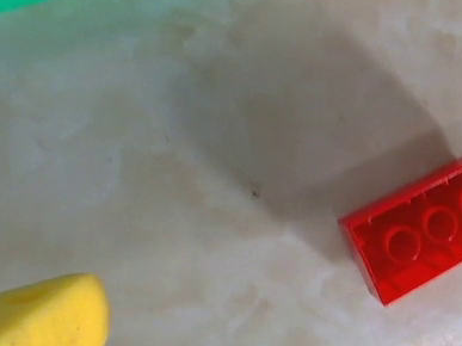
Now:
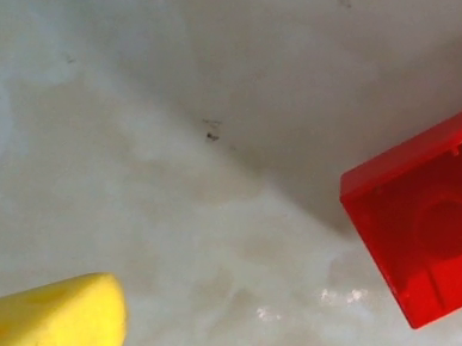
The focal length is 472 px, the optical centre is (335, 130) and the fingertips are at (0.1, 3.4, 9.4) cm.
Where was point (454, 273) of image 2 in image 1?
[406, 272]
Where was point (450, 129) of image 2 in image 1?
[405, 189]
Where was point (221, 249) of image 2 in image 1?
[253, 272]
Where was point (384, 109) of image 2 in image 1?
[361, 182]
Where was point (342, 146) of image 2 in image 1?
[336, 203]
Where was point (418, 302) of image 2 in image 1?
[387, 288]
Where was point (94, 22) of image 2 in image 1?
[189, 118]
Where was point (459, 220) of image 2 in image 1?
[409, 241]
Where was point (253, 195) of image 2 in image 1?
[278, 235]
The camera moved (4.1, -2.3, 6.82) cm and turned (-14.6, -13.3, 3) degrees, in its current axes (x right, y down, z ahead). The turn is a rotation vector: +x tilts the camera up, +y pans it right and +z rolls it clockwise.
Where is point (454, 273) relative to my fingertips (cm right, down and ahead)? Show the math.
Same point in image 1: (406, 272)
Lens distortion: small
Without the rotation = (406, 272) rotated by (14.6, 13.3, -3) degrees = (524, 145)
Shift in y = 145 - 273 = -128 px
Pixels from centre = 145 - 130 = 15 px
Depth = (focal length * move down - pixels from centre * move ahead) / shift = (472 * (-2.3) - 15 * 6.82) / (-128) = (-1085.6 - 102.3) / (-128) = -1187.9 / (-128) = 9.3 cm
Right of the camera = (x - centre x) * depth / focal length = (454 - 335) * 9.3 / 472 = 2.3 cm
Down from the camera = (y - centre y) * depth / focal length = (273 - 130) * 9.3 / 472 = 2.8 cm
From the fingertips = (right, down, depth) - fingertips = (2.3, 2.8, 9.3) - (0.1, 3.4, 9.4) = (2.2, -0.6, -0.1) cm
Between the fingers? maybe
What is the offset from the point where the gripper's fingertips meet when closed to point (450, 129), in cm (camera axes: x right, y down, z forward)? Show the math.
Same point in image 1: (405, 189)
Lens distortion: small
Without the rotation = (405, 189) rotated by (14.6, 13.3, -3) degrees = (524, 60)
Shift in x = 524 - 450 = 74 px
Pixels from centre = 524 - 335 = 189 px
Depth = (focal length * move right - pixels from centre * move ahead) / shift = (472 * 4.1 - 189 * 6.82) / 74 = (1935.2 - 1288.98) / 74 = 646.22 / 74 = 8.7 cm
Right of the camera = (x - centre x) * depth / focal length = (450 - 335) * 8.7 / 472 = 2.1 cm
Down from the camera = (y - centre y) * depth / focal length = (129 - 130) * 8.7 / 472 = 0.0 cm
From the fingertips = (right, down, depth) - fingertips = (2.1, 0.0, 8.7) - (0.1, 3.4, 9.4) = (2.0, -3.4, -0.7) cm
Between the fingers? no
